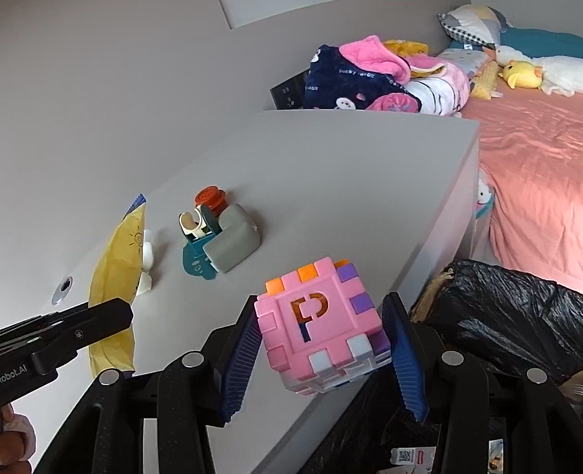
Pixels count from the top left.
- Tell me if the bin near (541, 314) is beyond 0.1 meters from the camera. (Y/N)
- Y
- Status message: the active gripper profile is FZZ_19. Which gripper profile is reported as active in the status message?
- The active gripper profile is FZZ_19.
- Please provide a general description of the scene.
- A black gripper holds a pink object with colourful edges above a light grey surface, with a small group of objects and a yellow item nearby. A pile of folded fabrics rests at the far end of the surface. To the right are a black plastic bag and what appears to be a bed with a salmon-coloured cover, pillows and soft toys.
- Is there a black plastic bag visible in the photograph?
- Yes, there is.
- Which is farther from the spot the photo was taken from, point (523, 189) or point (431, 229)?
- point (523, 189)
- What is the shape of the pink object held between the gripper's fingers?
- It is roughly cube-shaped, with notched edges.
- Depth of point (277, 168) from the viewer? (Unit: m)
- 0.420 meters
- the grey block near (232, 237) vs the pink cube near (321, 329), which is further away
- the grey block
